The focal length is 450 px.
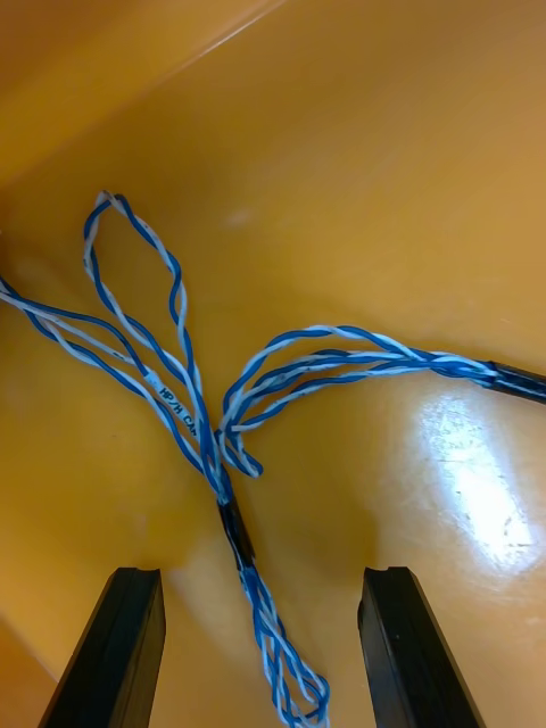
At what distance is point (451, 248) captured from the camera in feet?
0.299

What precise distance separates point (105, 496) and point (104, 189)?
0.069 metres

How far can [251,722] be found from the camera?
124 mm

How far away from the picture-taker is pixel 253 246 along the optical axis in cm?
9.1

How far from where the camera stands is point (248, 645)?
0.117 m

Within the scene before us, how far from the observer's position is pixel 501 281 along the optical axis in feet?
0.304

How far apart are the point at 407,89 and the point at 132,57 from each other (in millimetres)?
51

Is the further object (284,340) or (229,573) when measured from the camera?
(229,573)

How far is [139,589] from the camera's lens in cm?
9.4

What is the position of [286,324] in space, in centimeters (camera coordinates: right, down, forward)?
(0.5, -0.8, 9.5)

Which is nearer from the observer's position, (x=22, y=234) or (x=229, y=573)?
(x=22, y=234)

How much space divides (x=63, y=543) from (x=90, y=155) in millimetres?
89

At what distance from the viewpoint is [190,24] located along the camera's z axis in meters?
0.078

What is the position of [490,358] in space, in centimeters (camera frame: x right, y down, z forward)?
(4.9, -0.1, 9.6)

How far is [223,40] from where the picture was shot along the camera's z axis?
0.267ft

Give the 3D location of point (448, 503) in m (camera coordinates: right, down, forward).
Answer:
(0.044, 0.033, 0.106)

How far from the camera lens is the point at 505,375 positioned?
9.2cm

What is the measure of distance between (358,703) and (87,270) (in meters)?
0.132

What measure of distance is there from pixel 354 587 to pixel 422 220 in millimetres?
88
